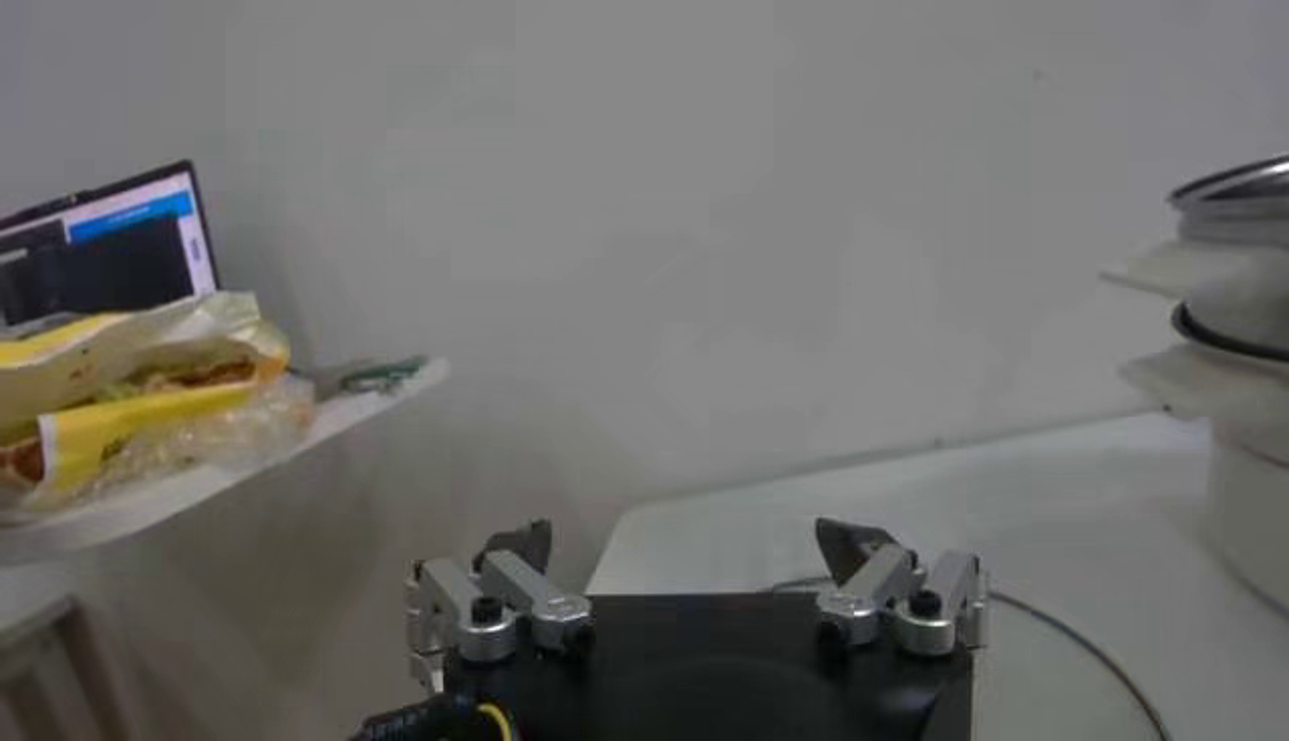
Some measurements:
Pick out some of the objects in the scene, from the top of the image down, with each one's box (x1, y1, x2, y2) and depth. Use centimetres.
laptop: [0, 161, 220, 338], 69.2 cm
yellow food wrapper: [0, 292, 288, 509], 34.2 cm
white pot: [1208, 433, 1289, 610], 34.1 cm

